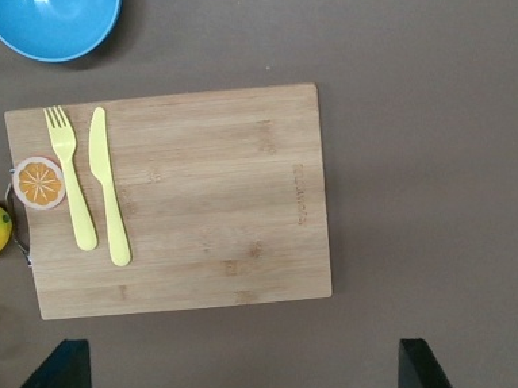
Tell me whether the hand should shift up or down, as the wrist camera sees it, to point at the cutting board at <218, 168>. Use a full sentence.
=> To point right at the cutting board at <218, 168>, the image-frame shift for the gripper is up.
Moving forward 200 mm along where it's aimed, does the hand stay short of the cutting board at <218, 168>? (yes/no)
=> Yes.
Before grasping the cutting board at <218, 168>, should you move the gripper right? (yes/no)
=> No.
